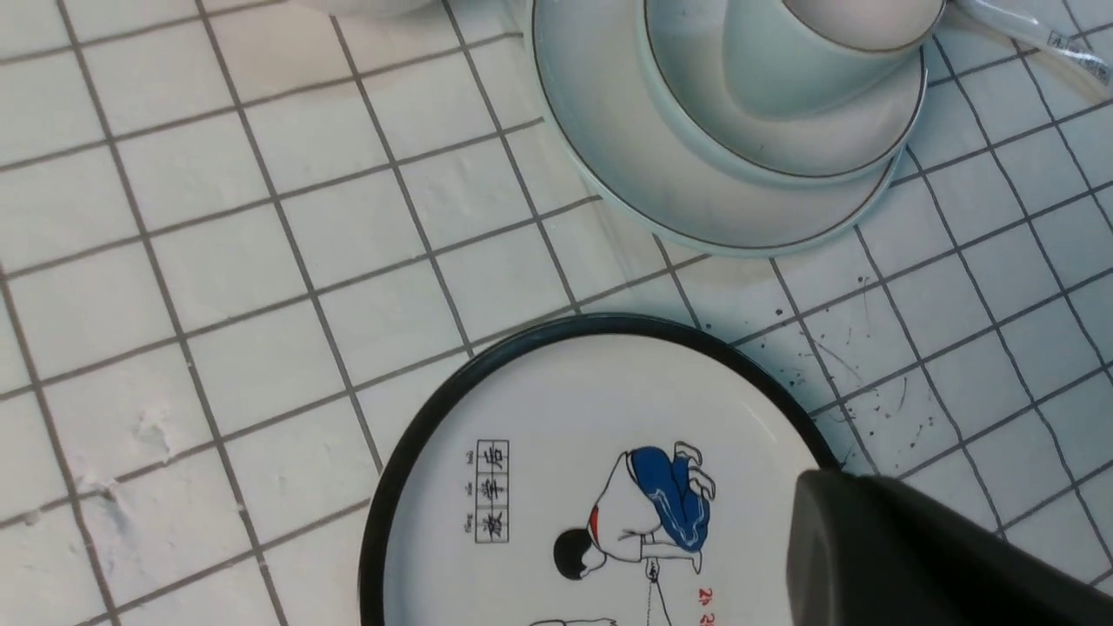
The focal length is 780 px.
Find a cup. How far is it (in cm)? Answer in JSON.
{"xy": [809, 49], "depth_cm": 28.3}
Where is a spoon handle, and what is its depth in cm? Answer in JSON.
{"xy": [1061, 53], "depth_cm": 41.5}
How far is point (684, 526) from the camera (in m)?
0.30
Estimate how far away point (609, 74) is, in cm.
34.4
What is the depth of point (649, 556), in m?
0.30
